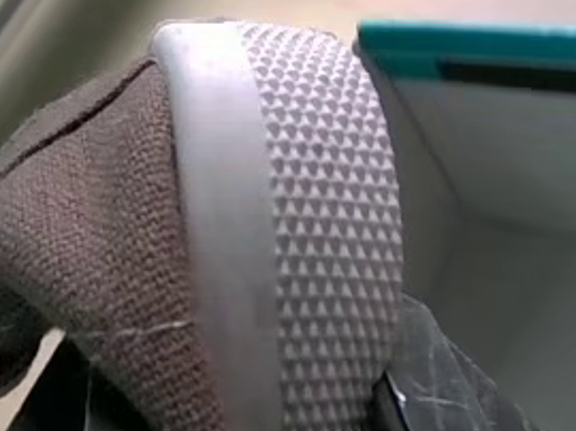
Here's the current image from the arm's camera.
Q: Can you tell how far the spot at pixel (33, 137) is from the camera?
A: 3.1 inches.
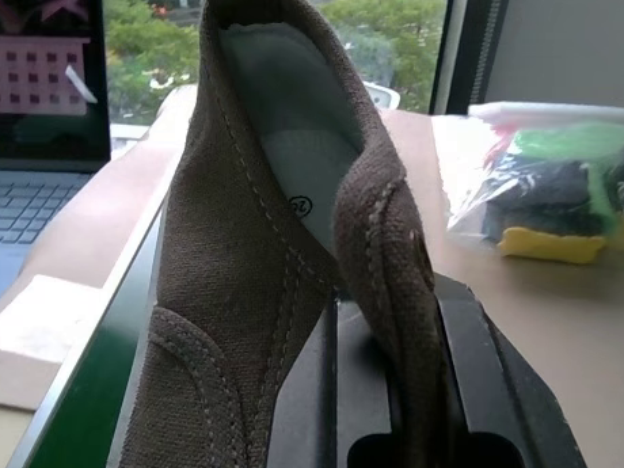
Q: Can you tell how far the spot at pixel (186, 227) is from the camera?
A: 5.3 inches.
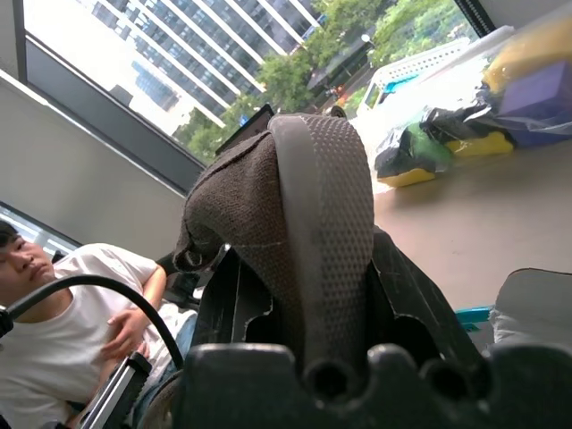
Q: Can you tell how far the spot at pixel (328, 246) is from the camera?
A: 2.5 inches.
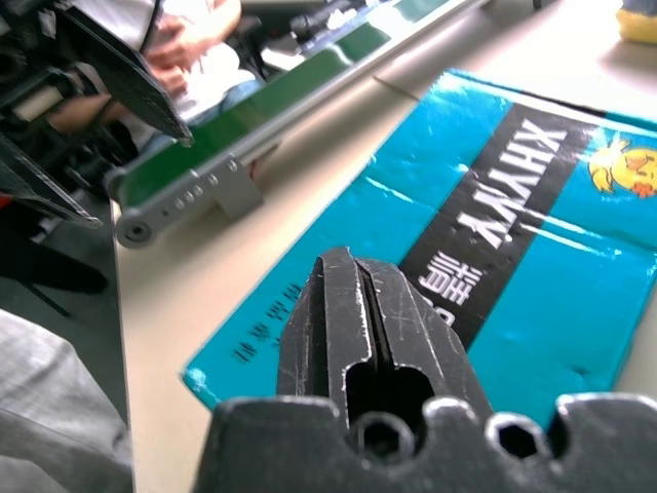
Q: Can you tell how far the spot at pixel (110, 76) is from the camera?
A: 7.1 inches.
